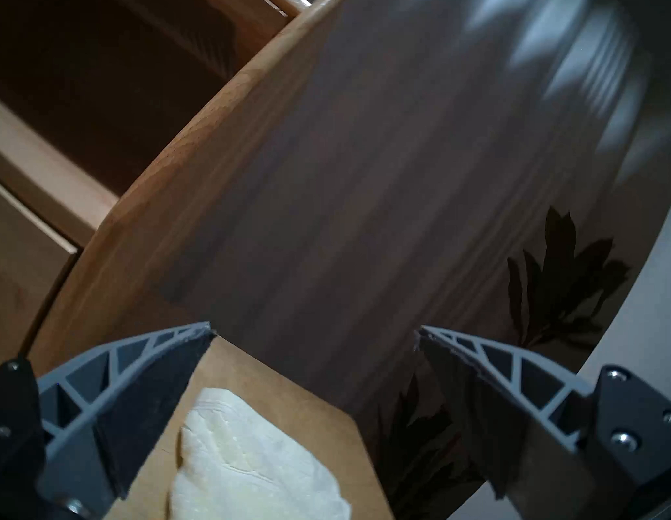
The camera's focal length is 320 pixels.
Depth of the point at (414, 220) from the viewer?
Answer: 1.145 metres
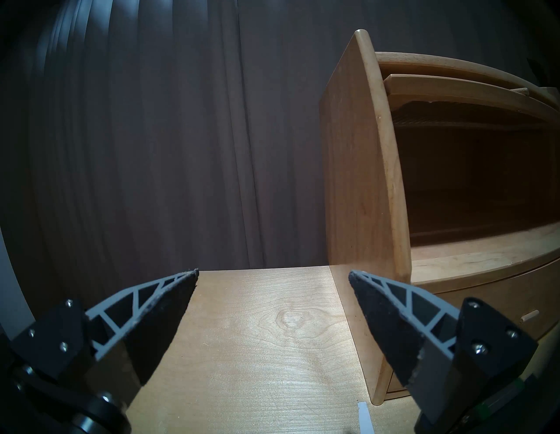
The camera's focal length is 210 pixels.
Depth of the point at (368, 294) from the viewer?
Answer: 0.087 metres
